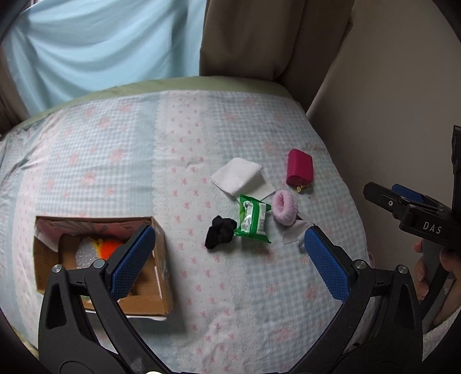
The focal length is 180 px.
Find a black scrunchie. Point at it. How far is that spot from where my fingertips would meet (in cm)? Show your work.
Where the fingertips would meet: at (230, 223), depth: about 13.1 cm
Black scrunchie: at (219, 231), depth: about 36.9 cm
Ahead = object depth - fingertip depth = 36.9 - 13.1 = 23.8 cm
Right of the fingertips: about -2.4 cm
Down from the fingertips: about 8.1 cm
Distance = sqrt(ahead^2 + right^2 + down^2) = sqrt(23.8^2 + (-2.4)^2 + 8.1^2) = 25.3 cm
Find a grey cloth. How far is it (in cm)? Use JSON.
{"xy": [294, 233], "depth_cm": 40.8}
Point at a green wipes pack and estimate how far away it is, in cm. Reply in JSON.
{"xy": [253, 219], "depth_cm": 37.2}
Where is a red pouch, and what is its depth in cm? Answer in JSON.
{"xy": [300, 170], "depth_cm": 46.5}
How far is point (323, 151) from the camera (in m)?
0.591
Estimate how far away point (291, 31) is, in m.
0.471
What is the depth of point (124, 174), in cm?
43.5
